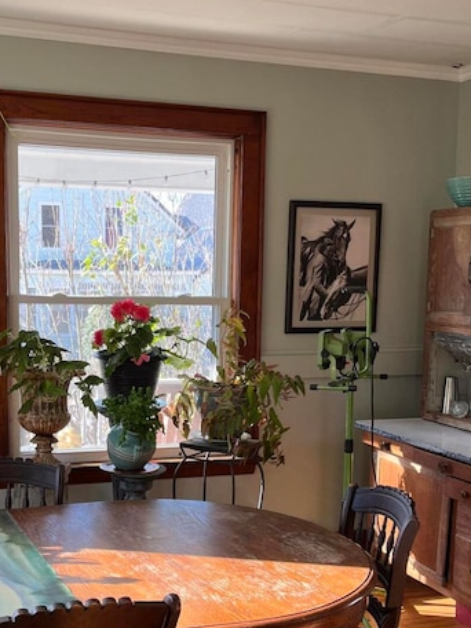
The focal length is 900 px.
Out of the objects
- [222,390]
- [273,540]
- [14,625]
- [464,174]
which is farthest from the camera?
[464,174]

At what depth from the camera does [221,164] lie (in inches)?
185

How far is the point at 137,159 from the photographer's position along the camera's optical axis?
179 inches

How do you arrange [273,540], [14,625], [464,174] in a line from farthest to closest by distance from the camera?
[464,174] > [273,540] > [14,625]

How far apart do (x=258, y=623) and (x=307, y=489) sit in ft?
9.18

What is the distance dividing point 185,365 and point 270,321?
54cm

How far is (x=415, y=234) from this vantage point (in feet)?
16.6

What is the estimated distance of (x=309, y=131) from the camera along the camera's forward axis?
4.78 metres

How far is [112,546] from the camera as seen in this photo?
260 centimetres

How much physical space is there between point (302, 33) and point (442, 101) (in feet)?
3.60

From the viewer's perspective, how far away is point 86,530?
9.03ft

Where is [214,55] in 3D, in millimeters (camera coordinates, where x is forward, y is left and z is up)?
(4559, 110, 1260)

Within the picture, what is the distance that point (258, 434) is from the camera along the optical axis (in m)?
4.64

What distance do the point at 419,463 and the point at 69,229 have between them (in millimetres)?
2022

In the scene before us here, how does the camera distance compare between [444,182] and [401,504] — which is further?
[444,182]

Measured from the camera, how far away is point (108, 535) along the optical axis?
2714 millimetres

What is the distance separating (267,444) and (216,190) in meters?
1.34

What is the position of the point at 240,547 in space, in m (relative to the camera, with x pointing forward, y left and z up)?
(2.66, -0.02, -0.70)

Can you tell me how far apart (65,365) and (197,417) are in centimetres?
89

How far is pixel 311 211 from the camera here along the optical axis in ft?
15.7

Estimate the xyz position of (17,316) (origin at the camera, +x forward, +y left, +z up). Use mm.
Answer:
(4331, 1058, -10)

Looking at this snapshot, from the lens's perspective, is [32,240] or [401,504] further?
[32,240]
